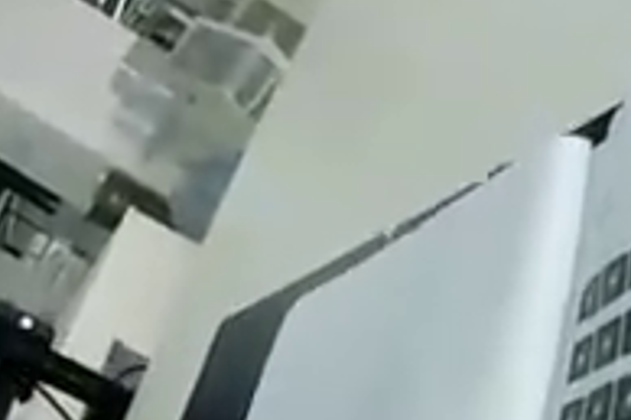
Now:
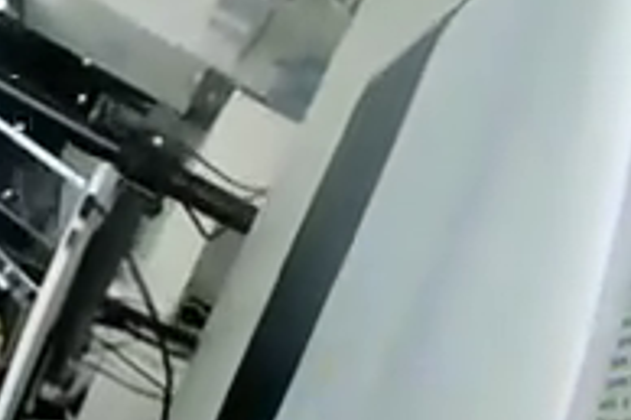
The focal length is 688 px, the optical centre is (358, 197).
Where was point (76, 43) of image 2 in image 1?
out of view
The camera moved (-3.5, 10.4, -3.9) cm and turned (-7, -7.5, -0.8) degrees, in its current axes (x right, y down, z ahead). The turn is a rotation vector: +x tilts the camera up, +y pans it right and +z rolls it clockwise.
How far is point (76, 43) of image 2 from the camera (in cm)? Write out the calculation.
Same point in image 1: out of view, so can't triangulate
Depth ~ 473.2 cm
